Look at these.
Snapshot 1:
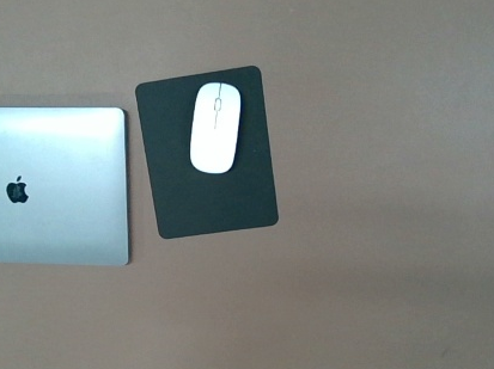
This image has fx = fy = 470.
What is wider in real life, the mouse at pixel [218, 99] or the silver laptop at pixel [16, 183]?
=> the silver laptop
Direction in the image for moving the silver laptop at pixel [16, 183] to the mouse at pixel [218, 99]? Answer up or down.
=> up
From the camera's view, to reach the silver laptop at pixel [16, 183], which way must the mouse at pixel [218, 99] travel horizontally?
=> left
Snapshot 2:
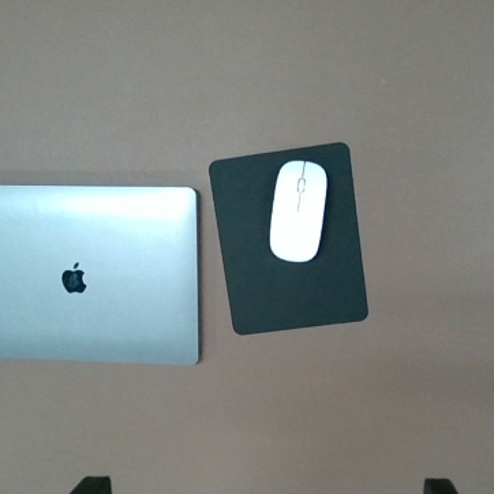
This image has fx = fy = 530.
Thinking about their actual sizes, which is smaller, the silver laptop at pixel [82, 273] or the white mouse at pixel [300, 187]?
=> the white mouse
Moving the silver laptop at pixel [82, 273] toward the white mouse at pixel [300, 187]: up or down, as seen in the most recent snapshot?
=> up
